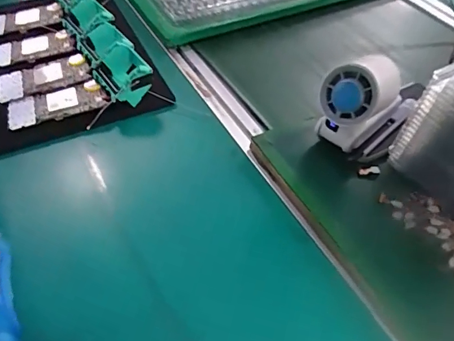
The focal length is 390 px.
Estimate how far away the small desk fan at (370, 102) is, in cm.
43.1
